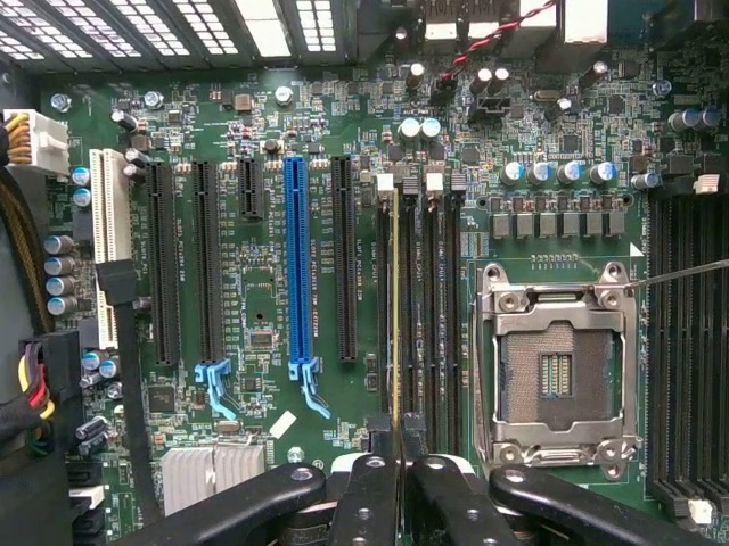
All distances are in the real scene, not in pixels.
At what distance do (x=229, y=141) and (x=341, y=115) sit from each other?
0.05 meters

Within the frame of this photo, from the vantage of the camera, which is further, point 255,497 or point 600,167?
point 600,167

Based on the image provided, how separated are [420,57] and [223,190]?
10.7 cm

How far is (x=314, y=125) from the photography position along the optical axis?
0.668 feet

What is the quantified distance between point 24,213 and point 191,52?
99 mm

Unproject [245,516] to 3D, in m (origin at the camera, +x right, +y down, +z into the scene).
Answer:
(-0.023, 0.047, 0.087)

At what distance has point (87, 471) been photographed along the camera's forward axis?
208 mm

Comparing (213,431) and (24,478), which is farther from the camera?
(213,431)

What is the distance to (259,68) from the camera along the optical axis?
0.663 ft

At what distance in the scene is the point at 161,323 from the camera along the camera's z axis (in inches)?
7.91

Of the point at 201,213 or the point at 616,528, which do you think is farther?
the point at 201,213

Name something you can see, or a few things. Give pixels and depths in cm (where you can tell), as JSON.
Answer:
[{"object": "ram", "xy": [396, 296]}, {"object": "CPU socket", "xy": [558, 371], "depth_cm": 20.7}, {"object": "motherboard", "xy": [256, 284], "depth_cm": 20.7}]

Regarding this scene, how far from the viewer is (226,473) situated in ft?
0.67

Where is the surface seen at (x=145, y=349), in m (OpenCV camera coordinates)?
(-0.102, 0.033, 0.208)

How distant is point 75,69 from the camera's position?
198mm

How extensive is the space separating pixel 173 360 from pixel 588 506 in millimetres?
173

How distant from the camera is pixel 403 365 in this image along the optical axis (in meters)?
0.21

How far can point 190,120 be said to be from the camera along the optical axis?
0.20m
